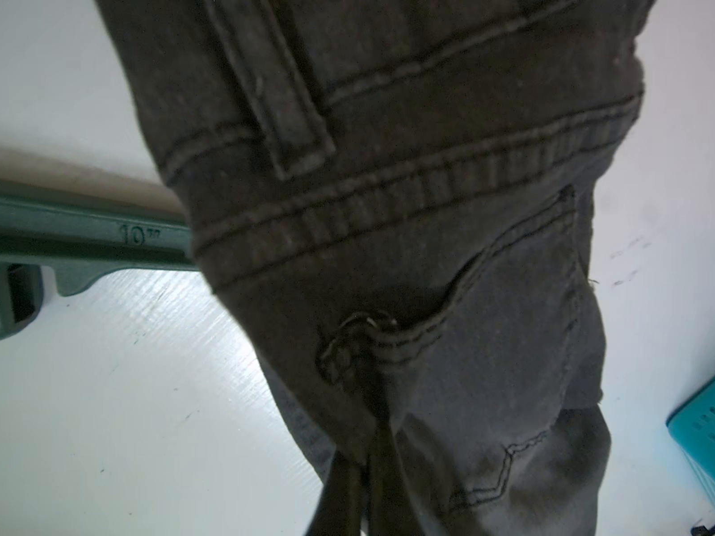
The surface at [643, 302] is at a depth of 22.7 cm.
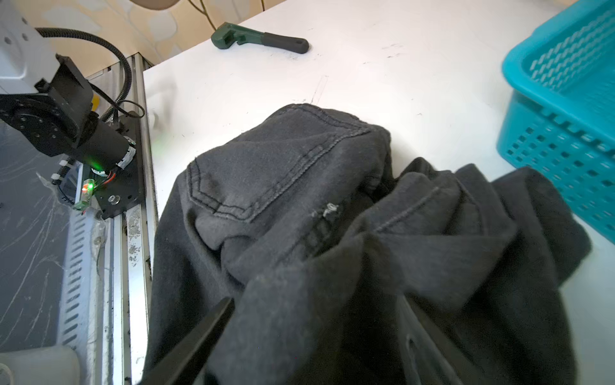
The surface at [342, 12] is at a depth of 43.3 cm.
